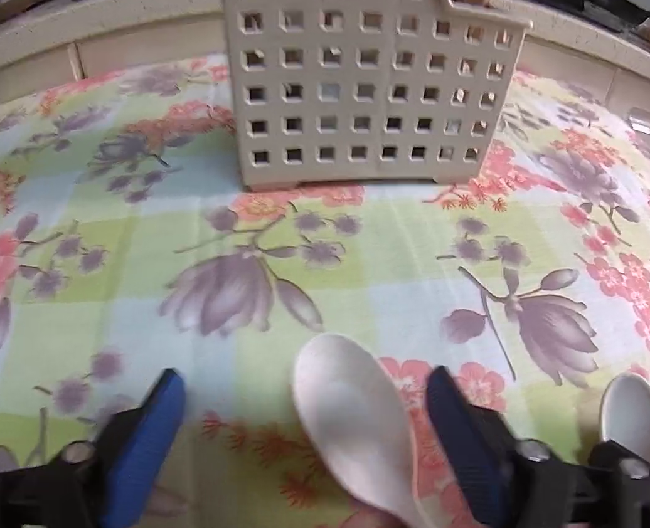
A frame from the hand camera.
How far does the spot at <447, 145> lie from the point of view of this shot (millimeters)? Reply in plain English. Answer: In this image, the depth of the spot at <447, 145> is roughly 198mm.
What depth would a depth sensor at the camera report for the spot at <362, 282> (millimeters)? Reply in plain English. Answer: The spot at <362, 282> has a depth from the camera of 170mm.
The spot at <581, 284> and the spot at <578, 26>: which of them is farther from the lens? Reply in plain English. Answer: Given the spot at <581, 284> and the spot at <578, 26>, the farther one from the lens is the spot at <578, 26>.
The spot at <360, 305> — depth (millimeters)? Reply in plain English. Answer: The photo places the spot at <360, 305> at a depth of 162mm.
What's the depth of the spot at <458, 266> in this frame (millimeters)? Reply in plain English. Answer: The camera sees the spot at <458, 266> at a depth of 180mm.
